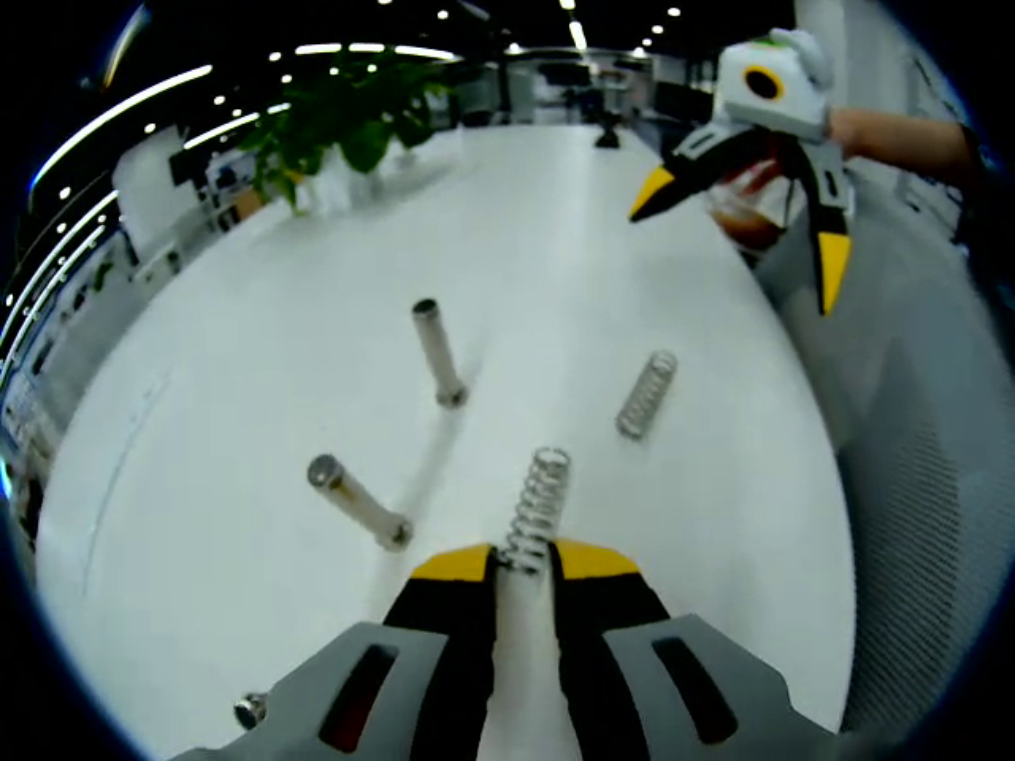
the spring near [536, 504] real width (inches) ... 0.7
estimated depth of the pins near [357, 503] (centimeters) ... 9.4
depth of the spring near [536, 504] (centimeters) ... 13.3
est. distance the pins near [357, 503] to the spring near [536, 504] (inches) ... 2.8
